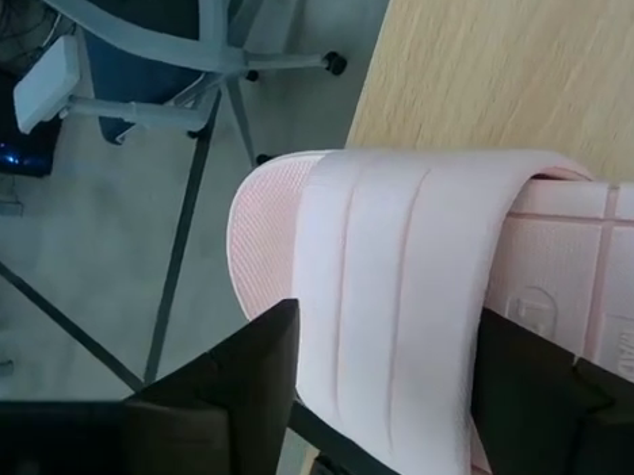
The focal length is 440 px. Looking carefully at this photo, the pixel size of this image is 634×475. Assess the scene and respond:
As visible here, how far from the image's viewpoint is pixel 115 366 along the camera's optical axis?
2081 millimetres

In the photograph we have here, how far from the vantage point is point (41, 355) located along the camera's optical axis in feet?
8.162

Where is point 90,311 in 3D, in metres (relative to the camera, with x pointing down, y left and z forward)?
(0.370, 1.121, 2.218)

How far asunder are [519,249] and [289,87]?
153.4 cm

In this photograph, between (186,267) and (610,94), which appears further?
(186,267)

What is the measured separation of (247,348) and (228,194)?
1.628 meters

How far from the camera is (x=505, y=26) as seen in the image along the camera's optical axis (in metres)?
0.151

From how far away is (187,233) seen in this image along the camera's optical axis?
70.70 inches

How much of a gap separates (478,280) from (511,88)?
0.091m

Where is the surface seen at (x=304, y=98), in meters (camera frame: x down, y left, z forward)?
(-0.471, 0.042, 1.491)

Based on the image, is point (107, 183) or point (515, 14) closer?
point (515, 14)

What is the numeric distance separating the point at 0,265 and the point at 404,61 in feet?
10.840

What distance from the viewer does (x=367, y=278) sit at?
0.370ft

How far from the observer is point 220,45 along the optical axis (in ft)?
3.556

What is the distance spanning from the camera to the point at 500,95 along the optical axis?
5.97 inches

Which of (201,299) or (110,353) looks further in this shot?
(110,353)

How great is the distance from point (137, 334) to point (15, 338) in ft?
3.951

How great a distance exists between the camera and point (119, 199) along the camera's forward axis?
2.080m

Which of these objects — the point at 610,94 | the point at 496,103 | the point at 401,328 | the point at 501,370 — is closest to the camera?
the point at 501,370

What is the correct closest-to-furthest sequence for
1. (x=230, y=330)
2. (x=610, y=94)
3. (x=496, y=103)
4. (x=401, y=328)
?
(x=401, y=328)
(x=610, y=94)
(x=496, y=103)
(x=230, y=330)

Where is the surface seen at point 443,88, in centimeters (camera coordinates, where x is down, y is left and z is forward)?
(-5.6, -4.8, 16.3)

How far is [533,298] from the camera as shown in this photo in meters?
0.094

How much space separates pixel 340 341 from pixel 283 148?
1.456 metres
